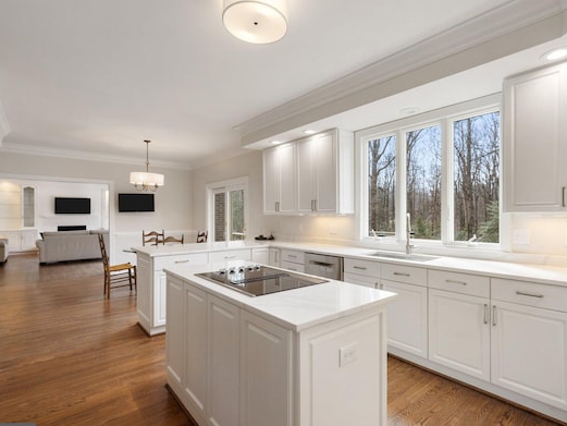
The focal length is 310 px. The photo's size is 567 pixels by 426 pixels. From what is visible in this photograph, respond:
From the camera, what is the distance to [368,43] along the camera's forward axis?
7.63ft

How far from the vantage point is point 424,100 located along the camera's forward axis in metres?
2.76

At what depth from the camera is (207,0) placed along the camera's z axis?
1951 mm

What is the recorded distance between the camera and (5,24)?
2.31 m

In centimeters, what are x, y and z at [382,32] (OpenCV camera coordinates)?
(70, -127, 218)

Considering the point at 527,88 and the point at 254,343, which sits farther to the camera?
the point at 527,88

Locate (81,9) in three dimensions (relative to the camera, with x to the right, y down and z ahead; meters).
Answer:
(-1.26, -1.28, 2.10)

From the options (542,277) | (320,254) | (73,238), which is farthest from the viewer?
(73,238)

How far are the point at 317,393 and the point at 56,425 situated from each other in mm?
1845

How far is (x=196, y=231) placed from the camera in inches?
315

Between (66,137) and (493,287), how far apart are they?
20.9 ft

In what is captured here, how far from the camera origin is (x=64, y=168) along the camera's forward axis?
6.58 meters

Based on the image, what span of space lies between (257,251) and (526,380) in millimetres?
3069

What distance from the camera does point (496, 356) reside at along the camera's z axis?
6.81 feet

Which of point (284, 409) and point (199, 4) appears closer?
point (284, 409)

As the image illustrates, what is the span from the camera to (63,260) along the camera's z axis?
9.00 metres

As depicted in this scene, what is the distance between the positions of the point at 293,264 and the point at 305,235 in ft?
2.89

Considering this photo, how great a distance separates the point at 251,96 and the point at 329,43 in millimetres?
1342

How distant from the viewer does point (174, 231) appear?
7954mm

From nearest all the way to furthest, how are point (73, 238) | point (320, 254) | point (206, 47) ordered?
point (206, 47) < point (320, 254) < point (73, 238)

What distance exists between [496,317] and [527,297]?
25cm

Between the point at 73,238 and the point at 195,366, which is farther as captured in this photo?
the point at 73,238

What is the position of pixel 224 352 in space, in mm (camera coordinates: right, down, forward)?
(-299, 724, 1663)
